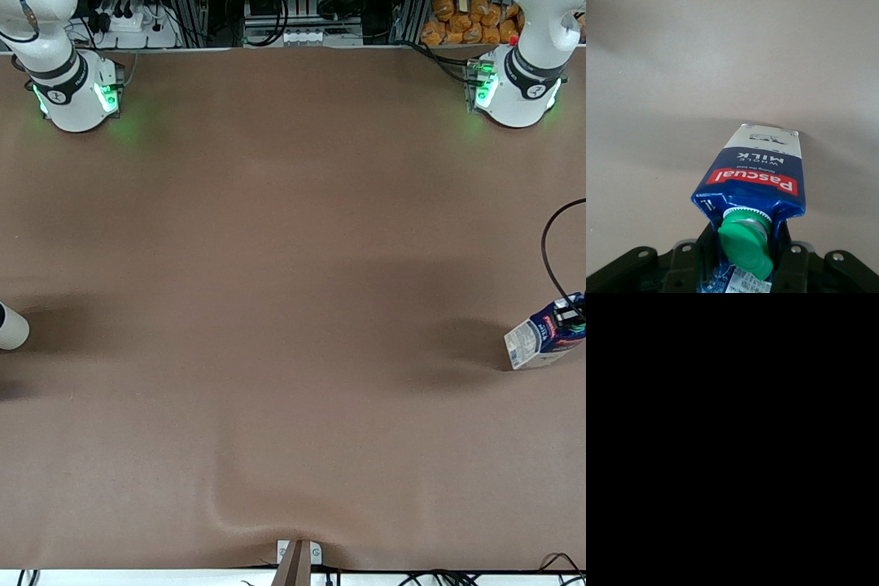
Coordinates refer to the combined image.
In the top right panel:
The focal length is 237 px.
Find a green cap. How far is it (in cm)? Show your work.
Position in the image: (746, 245)
Edges: (738, 210), (750, 273)
Size in the image = √((750 - 738)² + (273 - 210)²) = 64 px
Actual size ≈ 3.2 cm
Depth = focal length × actual size / size in the image = 237 × 3.2 / 64 = 11.9 cm
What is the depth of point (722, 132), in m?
0.343
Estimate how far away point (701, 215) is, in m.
0.375
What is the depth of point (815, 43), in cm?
31.0
